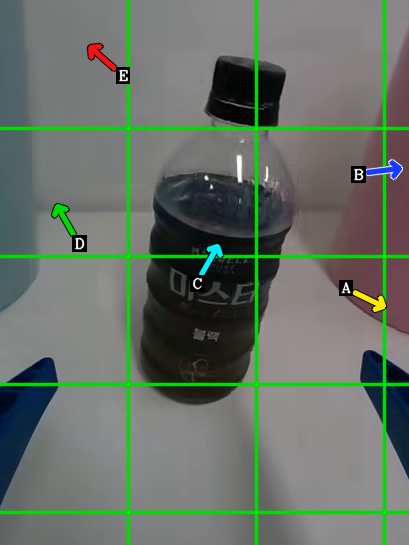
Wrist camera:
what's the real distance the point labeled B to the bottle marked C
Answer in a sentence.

I'd say 189 mm.

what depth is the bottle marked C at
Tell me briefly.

About 174 mm.

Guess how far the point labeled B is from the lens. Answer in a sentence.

The point labeled B sits about 289 mm away.

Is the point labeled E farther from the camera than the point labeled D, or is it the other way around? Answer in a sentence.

The point labeled D is farther.

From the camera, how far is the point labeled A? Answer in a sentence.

The camera is 333 mm from the point labeled A.

